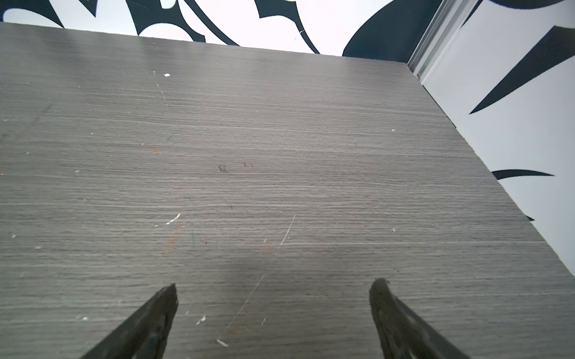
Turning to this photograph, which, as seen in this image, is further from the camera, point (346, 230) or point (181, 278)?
point (346, 230)

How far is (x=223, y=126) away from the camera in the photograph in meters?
0.234

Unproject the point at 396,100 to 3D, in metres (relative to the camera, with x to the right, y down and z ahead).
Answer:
(0.187, -0.117, 0.310)

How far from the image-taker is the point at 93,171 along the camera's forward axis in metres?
0.182

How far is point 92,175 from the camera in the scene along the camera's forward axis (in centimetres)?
17.9

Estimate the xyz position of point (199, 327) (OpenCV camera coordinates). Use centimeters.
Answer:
(-4.7, 8.5, 12.5)

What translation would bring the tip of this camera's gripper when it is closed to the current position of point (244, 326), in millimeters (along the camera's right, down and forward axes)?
(-19, 36, 33)

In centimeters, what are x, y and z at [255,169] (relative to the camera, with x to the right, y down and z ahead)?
(-2.1, -1.1, 20.2)

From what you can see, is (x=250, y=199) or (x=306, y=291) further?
(x=250, y=199)

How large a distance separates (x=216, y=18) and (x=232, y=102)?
20.4 cm

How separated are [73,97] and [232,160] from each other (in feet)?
0.688

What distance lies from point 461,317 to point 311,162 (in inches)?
6.40

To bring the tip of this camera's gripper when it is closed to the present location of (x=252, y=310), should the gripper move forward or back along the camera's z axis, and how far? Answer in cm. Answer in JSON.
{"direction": "forward", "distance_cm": 3.9}

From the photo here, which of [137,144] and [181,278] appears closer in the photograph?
[181,278]

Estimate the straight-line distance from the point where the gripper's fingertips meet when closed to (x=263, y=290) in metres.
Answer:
0.051

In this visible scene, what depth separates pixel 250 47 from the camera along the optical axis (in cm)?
36.6

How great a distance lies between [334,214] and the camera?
0.596 ft

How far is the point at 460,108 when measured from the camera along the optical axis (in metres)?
0.337

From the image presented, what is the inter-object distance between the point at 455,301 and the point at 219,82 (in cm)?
33.5

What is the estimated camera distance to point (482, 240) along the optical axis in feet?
0.598

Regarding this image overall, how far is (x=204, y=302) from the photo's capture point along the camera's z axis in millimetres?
133

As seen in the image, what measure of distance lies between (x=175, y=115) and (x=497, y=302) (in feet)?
1.109

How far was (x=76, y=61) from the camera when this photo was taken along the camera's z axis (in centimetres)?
28.3

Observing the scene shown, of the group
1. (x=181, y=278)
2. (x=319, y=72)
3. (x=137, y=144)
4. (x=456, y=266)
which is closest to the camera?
(x=181, y=278)

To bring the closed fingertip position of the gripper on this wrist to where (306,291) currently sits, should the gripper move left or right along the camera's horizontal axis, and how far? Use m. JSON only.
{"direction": "right", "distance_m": 0.023}

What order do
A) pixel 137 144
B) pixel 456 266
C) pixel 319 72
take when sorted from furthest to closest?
pixel 319 72 > pixel 137 144 > pixel 456 266

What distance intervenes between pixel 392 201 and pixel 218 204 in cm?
16.6
